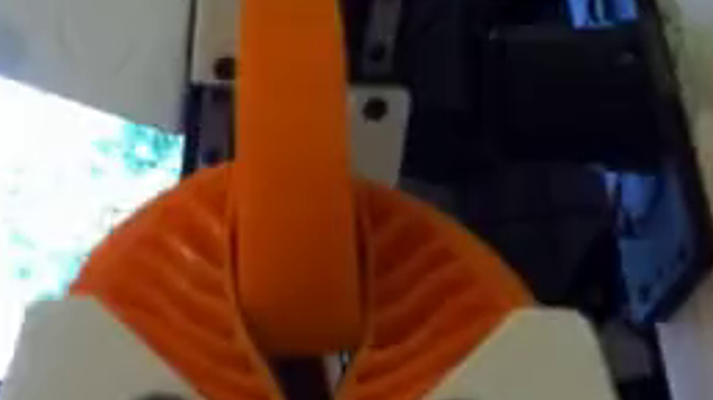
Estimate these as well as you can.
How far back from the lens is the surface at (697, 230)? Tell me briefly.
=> Its depth is about 0.403 meters.
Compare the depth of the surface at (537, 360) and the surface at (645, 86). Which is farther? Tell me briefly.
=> The surface at (645, 86) is more distant.
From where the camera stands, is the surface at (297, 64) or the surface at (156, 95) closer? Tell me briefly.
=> The surface at (297, 64) is nearer the lens.
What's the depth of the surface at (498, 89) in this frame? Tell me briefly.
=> 0.436 meters, roughly.
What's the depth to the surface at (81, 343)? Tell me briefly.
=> Roughly 0.122 meters.
